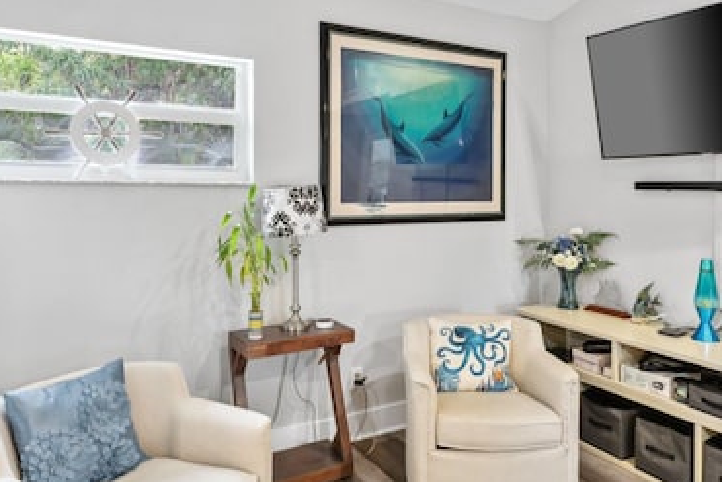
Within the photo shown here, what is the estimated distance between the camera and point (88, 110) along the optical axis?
103 inches

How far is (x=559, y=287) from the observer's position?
372 cm

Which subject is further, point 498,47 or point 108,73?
point 498,47

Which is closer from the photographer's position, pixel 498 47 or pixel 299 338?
pixel 299 338

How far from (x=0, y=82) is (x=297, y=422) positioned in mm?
2040

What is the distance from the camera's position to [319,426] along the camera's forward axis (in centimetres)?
319

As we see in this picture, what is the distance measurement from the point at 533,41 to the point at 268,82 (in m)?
1.83

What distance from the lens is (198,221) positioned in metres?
2.79

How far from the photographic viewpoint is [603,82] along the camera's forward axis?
302 cm

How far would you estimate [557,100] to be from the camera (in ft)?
12.1

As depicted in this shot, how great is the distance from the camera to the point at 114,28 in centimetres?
255

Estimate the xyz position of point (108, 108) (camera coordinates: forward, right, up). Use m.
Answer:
(2.65, -1.10, 0.59)

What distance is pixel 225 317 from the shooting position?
2.89 metres

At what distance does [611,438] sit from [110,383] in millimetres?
2300

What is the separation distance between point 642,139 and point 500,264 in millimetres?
1160

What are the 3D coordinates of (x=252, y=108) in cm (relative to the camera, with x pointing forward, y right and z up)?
(289, -52, 65)

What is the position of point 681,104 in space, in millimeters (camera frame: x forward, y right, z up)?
(2683, 1519, 648)

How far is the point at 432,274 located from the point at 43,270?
6.36ft

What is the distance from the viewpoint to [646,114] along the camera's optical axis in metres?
2.85

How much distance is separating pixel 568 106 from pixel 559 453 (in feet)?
6.95

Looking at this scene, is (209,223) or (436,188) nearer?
(209,223)
